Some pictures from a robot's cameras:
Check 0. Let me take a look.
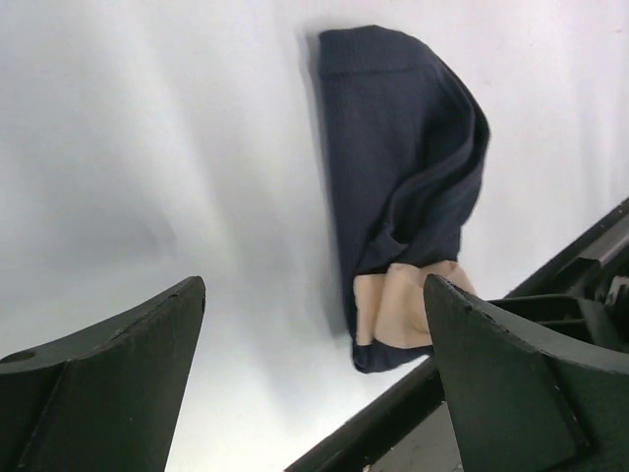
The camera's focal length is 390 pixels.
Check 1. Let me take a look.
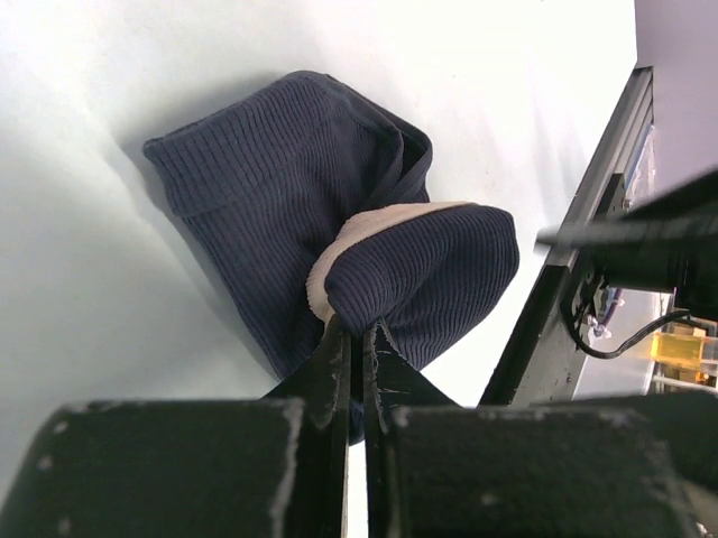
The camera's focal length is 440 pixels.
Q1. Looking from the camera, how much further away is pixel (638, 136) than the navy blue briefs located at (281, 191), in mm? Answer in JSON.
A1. {"value_mm": 415}

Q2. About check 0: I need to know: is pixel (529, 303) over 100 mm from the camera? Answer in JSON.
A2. {"value": true}

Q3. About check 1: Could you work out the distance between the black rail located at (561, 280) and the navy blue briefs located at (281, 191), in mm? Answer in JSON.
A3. {"value_mm": 312}

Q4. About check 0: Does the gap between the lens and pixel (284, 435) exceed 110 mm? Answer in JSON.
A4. {"value": true}

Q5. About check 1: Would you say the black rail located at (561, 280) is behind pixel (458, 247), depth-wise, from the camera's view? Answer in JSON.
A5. {"value": true}

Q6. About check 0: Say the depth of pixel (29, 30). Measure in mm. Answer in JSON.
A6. {"value_mm": 127}

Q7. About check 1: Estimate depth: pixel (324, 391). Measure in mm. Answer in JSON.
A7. {"value_mm": 83}

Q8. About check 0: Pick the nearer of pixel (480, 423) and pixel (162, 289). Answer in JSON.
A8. {"value": "pixel (480, 423)"}

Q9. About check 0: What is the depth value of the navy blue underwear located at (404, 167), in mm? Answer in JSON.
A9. {"value_mm": 208}

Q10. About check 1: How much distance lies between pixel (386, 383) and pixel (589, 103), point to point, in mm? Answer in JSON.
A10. {"value_mm": 410}

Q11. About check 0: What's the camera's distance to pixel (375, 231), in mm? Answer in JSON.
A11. {"value_mm": 205}

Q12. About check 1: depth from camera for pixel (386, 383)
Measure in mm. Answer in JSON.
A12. {"value_mm": 87}

